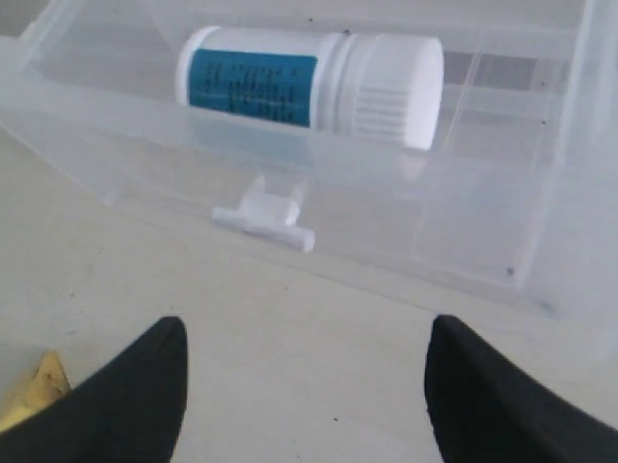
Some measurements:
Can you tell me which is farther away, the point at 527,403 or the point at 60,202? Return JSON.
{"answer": "point at 60,202"}

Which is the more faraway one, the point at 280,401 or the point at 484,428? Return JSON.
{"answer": "point at 280,401"}

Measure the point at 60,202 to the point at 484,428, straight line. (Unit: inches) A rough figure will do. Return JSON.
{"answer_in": 16}

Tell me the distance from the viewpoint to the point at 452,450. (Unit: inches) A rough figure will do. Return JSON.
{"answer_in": 4}

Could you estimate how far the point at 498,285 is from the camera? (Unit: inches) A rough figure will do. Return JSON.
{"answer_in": 11}

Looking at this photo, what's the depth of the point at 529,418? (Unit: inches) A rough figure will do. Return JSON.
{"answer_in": 3}

